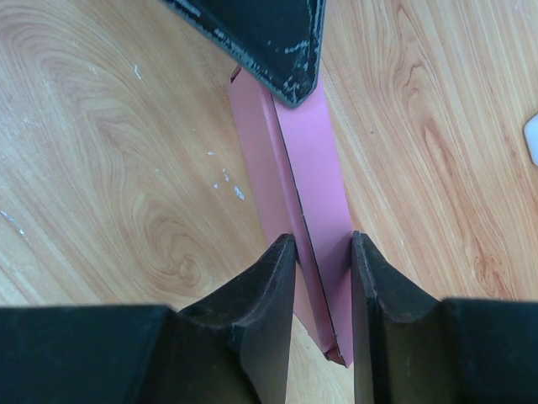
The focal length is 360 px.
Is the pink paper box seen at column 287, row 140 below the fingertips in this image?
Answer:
no
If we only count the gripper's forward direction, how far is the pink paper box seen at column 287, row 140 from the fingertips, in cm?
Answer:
1.8 centimeters
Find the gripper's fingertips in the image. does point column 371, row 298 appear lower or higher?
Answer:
lower
